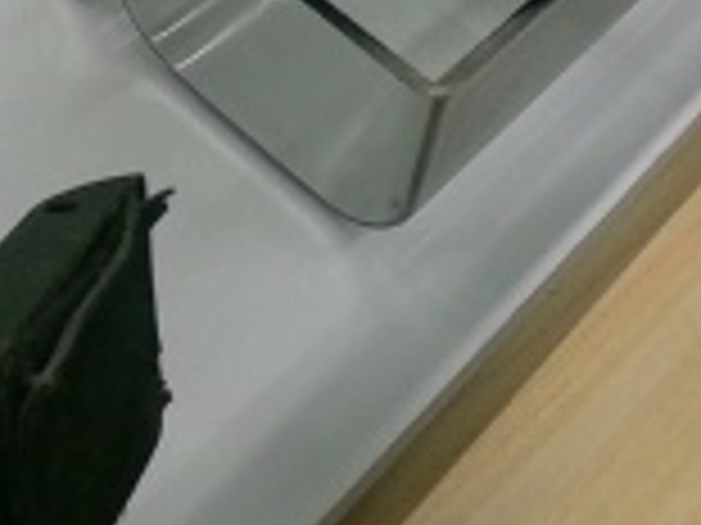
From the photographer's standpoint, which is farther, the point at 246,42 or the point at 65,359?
the point at 246,42

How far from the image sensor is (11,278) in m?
0.08

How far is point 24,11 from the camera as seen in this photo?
0.542 feet

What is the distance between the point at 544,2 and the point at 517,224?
46 millimetres

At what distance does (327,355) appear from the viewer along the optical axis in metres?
0.14

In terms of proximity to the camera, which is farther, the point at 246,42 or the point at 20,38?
the point at 20,38

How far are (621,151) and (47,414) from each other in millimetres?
116

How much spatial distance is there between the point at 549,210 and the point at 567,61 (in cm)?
2.4

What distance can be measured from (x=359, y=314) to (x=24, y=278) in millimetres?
74

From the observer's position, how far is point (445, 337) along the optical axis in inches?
5.70

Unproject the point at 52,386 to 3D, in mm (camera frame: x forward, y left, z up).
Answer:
(71, 21, -9)

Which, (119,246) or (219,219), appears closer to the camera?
(119,246)

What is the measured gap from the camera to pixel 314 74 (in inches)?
4.89

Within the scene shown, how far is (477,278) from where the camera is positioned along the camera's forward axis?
14.9 cm

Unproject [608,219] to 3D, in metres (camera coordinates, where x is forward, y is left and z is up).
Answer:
(0.158, -0.042, 0.007)

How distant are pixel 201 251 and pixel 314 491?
3.9 centimetres

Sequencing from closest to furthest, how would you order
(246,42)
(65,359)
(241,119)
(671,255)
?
(65,359) → (246,42) → (241,119) → (671,255)

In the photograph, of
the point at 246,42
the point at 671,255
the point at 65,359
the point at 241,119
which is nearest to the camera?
the point at 65,359

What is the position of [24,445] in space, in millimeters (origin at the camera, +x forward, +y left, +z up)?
(68, 22, -12)

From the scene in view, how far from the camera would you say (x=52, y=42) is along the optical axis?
163 mm

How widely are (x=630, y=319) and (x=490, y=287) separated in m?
0.04

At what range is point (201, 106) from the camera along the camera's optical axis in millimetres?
159

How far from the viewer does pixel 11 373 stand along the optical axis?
6.8 centimetres
